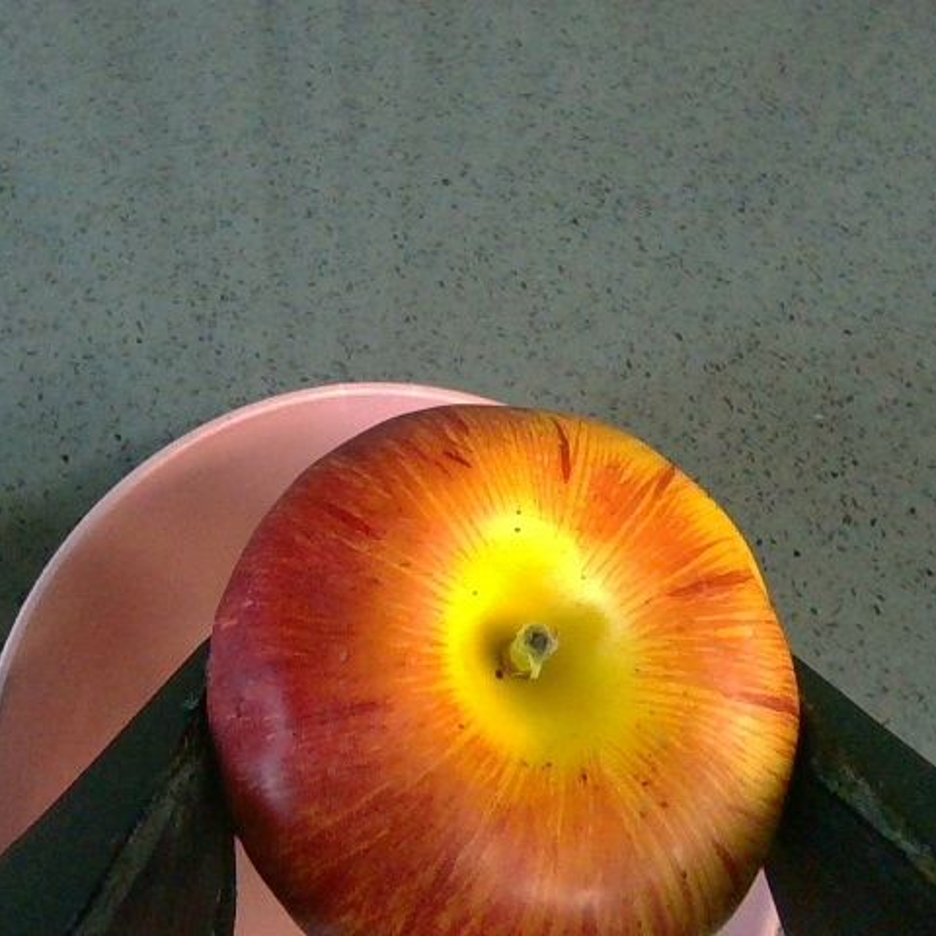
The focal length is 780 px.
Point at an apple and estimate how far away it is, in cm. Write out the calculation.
Position in the image: (504, 706)
Edges: (209, 669), (792, 669)
Size in pixels = 792 - 209 = 583 px
Real size ≈ 6.0 cm
Distance = focal length · real size / size in pixels = 780 · 6.0 / 583 = 8.0 cm
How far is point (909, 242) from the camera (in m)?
0.284
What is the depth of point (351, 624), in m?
0.075
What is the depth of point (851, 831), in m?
0.072
